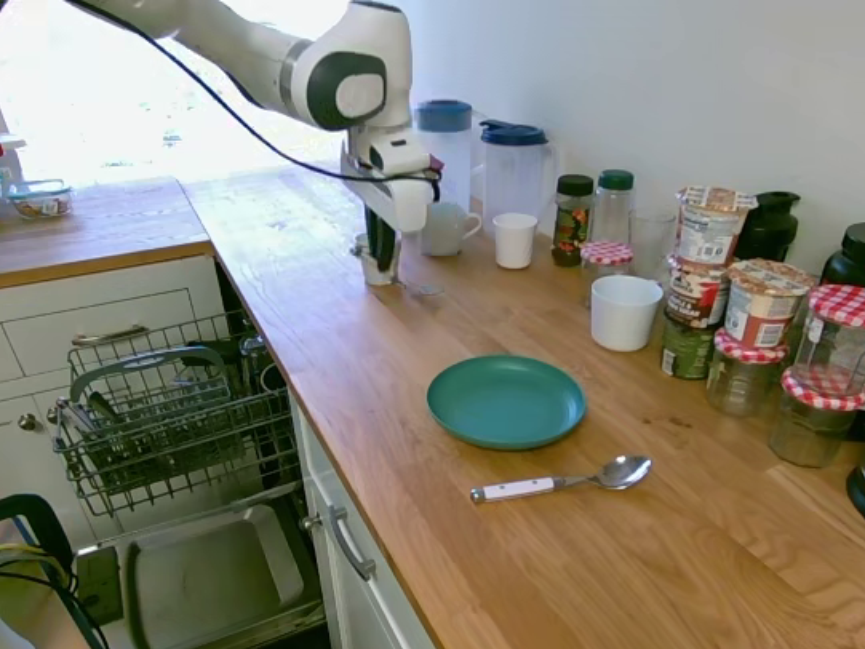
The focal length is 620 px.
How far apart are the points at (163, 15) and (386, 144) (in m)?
0.299
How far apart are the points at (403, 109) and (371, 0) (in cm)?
12.0
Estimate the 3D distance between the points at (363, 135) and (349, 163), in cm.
12.2
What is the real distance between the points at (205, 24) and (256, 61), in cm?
6.7
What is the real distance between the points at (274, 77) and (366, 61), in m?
0.106
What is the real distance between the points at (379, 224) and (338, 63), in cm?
24.6
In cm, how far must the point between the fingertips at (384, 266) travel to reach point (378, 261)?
1.3
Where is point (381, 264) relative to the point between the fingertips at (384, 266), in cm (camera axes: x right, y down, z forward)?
-0.2, 0.2, -2.1
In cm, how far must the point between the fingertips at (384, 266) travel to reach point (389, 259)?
2.3
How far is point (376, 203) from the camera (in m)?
0.849
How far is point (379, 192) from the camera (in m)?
0.829
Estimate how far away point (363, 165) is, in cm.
81.8
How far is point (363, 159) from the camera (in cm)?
79.1
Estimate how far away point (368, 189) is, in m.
0.858
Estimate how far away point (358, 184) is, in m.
0.883
